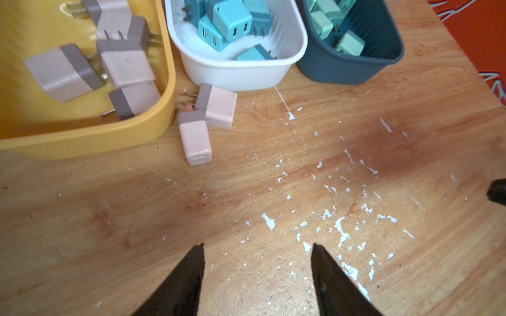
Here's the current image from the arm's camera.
**Question:** Am I, at my fingertips, closer than 30 centimetres to the yellow bin seen at (82, 139)?
a) No b) Yes
**Answer:** b) Yes

